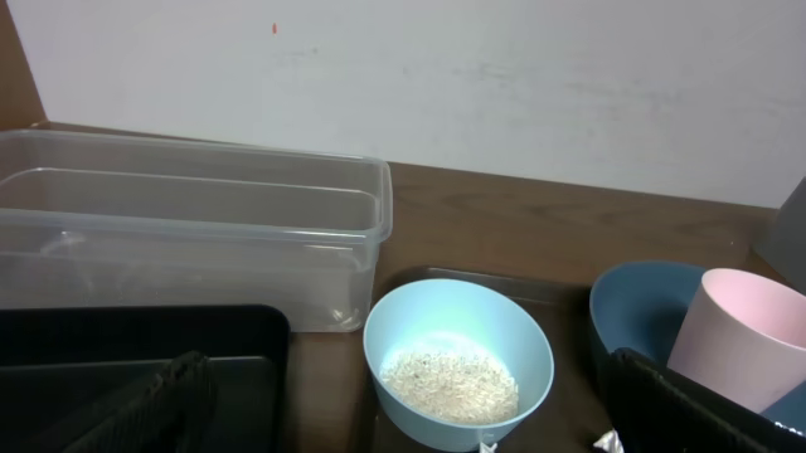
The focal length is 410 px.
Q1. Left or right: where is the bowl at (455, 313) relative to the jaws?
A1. right

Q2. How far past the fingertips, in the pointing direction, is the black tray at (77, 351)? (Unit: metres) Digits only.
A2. 0.127

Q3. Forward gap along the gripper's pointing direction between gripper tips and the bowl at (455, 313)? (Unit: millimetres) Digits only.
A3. 180

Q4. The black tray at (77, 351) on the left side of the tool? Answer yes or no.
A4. yes

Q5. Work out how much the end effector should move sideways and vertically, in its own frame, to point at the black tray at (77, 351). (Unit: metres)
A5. 0.211 left, then 0.114 down

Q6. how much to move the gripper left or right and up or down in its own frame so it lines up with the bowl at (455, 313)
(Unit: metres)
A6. 0.038 right, then 0.124 down

